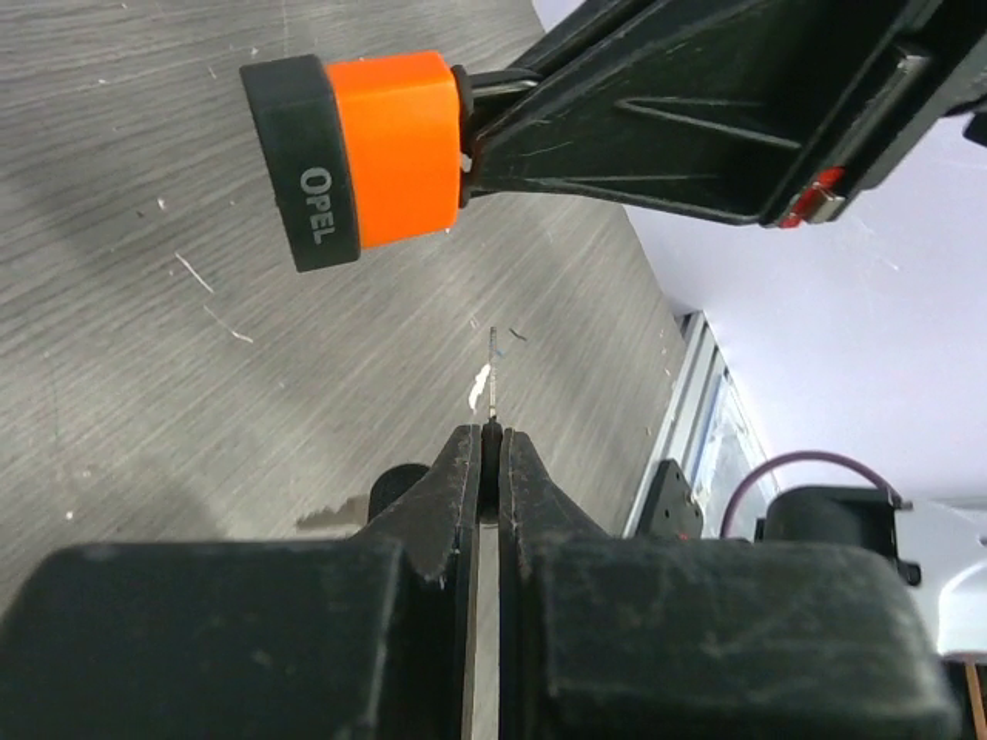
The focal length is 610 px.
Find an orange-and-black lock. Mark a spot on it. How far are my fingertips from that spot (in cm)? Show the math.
Where the fingertips would meet: at (484, 441), depth ~ 14.9 cm
Orange-and-black lock: at (358, 134), depth ~ 12.1 cm
Ahead = object depth - fingertip depth = 12.1 - 14.9 = -2.8 cm
Right of the fingertips ~ -2.5 cm
Down from the fingertips ~ -6.5 cm
Distance = sqrt(ahead**2 + right**2 + down**2) = sqrt((-2.8)**2 + (-2.5)**2 + (-6.5)**2) = 7.5 cm
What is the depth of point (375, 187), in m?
0.13
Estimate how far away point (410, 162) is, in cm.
13.0
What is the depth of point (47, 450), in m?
0.16
